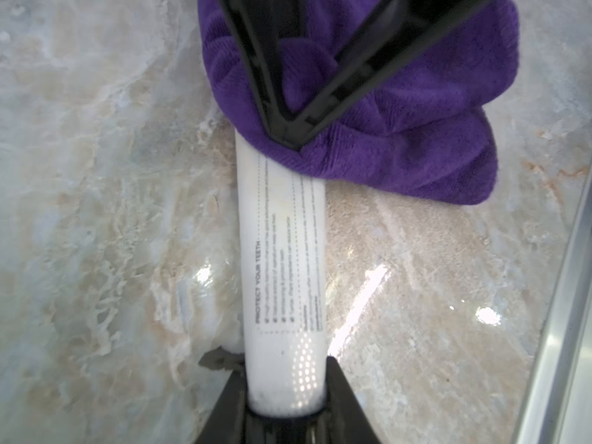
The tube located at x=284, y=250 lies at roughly 9.1 centimetres from the camera.
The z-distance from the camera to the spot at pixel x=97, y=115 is 11.1 centimetres.
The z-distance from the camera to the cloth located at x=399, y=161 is 11.2 centimetres.
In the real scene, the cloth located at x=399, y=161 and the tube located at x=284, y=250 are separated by 6.5 centimetres, point to point.
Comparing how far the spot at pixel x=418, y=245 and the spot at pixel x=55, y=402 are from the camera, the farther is the spot at pixel x=418, y=245.
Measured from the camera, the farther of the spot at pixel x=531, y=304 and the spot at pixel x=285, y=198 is the spot at pixel x=531, y=304.
